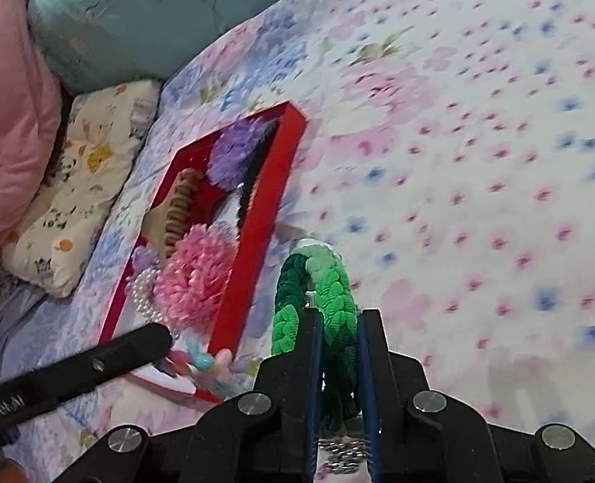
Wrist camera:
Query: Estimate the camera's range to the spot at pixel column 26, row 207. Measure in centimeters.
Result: About 69.1 centimeters.
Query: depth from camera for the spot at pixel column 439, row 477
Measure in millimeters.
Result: About 66 millimeters.
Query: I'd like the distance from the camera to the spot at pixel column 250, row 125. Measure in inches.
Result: About 16.8 inches.
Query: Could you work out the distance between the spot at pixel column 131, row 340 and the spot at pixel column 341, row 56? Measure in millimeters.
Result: About 378 millimeters.
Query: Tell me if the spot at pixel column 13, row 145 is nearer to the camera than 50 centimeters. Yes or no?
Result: No.
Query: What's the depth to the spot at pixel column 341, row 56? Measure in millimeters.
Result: About 439 millimeters.
